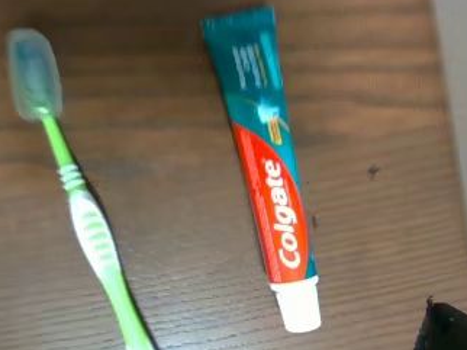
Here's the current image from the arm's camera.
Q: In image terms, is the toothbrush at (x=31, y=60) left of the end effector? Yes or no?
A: Yes
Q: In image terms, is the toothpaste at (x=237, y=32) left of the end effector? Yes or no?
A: No
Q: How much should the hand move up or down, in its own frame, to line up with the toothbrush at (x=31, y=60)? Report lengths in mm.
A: Up: 27 mm
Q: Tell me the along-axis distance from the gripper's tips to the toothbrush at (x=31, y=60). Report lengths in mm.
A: 116 mm
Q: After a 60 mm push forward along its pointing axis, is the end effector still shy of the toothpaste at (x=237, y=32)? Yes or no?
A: Yes
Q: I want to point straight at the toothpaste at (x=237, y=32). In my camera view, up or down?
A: Up
